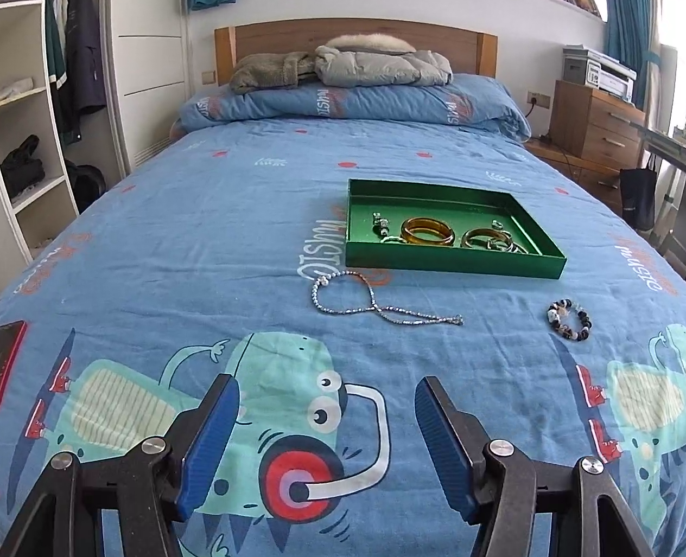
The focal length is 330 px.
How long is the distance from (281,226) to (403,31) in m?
1.632

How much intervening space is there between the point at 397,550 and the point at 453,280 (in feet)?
0.974

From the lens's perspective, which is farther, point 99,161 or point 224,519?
point 99,161

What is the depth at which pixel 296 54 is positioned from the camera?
125.9cm

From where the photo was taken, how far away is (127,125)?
116.5 centimetres

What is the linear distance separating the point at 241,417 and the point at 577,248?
565 mm

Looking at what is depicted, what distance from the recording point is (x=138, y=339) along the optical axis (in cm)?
30.6

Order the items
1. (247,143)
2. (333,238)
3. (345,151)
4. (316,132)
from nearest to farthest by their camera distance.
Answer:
(333,238) → (345,151) → (247,143) → (316,132)

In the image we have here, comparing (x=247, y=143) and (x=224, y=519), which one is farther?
(x=247, y=143)

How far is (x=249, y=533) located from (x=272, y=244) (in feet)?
1.151

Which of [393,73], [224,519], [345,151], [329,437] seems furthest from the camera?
[393,73]

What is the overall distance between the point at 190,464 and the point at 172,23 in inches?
84.08

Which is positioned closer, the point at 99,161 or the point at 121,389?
the point at 121,389

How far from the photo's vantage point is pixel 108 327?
12.56 inches

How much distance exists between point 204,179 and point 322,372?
0.586 meters

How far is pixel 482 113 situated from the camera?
1.257 meters

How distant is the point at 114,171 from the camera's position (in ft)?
4.100

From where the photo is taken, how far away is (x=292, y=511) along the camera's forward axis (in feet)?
0.619

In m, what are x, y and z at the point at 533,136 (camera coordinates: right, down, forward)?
(1.171, -0.872, 1.674)

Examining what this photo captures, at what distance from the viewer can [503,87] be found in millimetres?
1414

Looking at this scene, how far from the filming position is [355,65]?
1185 mm

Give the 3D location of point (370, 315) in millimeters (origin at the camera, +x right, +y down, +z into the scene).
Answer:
(28, 38, 340)

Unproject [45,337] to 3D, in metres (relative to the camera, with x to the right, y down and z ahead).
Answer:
(-0.388, 0.072, 0.302)
